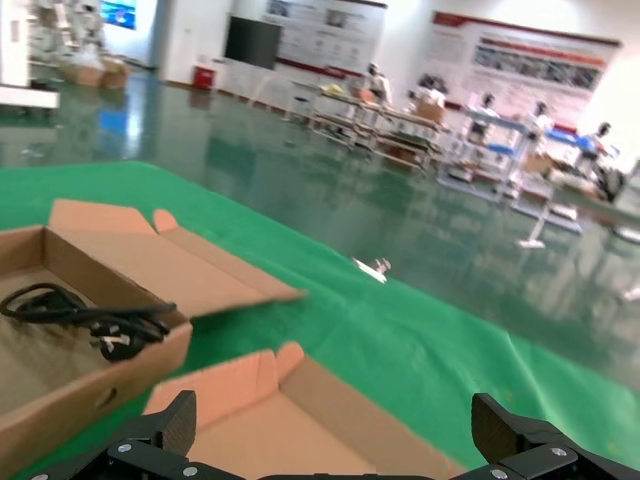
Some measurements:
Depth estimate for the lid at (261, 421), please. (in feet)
1.1 ft
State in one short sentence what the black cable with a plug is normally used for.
It is used to connect an electrical device to a power outlet.
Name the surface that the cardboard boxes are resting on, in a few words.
A green cloth-covered table
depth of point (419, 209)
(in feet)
11.6 ft
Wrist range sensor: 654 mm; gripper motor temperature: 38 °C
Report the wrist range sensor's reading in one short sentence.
The wrist range sensor reads 654 mm.
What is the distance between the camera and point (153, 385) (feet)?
1.2 ft
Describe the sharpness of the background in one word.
Blurry
